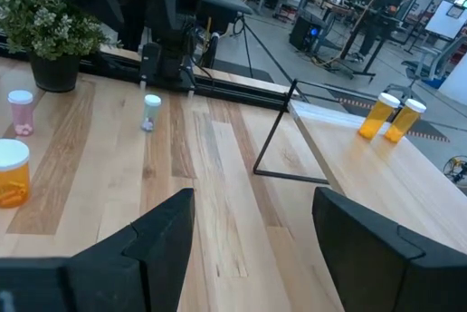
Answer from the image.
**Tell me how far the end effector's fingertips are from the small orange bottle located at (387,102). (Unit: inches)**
13.5 in

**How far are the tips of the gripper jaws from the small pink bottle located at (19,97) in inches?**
16.1 in

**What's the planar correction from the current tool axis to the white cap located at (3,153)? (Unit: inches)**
left 9.6 in / down 2.1 in

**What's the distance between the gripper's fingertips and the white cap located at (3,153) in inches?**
12.1 in

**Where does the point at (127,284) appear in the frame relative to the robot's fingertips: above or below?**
below

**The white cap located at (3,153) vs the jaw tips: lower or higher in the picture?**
higher

